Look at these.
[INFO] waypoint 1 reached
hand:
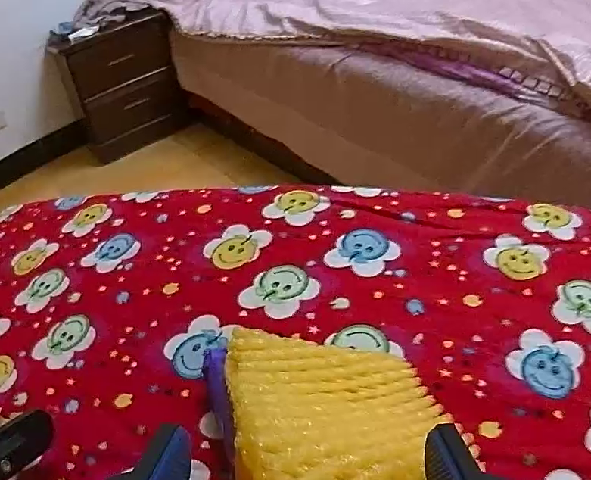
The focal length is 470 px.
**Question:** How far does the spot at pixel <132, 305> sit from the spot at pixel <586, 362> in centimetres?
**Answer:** 23.6

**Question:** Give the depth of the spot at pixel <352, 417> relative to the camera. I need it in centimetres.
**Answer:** 12.8

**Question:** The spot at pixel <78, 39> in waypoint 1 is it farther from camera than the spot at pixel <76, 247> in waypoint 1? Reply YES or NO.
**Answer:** YES.

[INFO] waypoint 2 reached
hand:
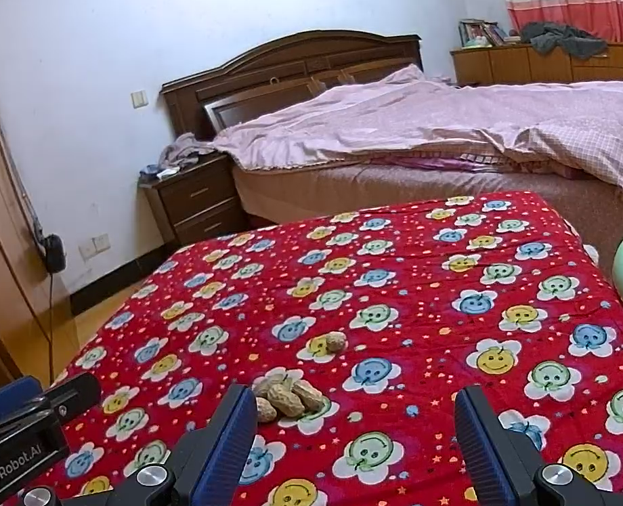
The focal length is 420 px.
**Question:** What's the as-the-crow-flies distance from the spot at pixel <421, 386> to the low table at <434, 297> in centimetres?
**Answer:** 11.3

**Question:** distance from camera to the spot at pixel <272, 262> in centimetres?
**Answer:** 52.9

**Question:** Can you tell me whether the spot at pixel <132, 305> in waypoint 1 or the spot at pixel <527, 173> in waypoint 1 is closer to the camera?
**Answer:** spot at pixel <132, 305> in waypoint 1

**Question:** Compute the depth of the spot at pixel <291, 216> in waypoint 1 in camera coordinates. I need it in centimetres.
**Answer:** 29.0

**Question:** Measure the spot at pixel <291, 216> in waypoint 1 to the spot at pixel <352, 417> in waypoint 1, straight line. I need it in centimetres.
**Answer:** 17.5

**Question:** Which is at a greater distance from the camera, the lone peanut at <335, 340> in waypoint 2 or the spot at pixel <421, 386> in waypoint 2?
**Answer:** lone peanut at <335, 340> in waypoint 2

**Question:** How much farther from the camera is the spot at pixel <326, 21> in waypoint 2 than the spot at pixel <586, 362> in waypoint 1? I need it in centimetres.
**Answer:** 247.0

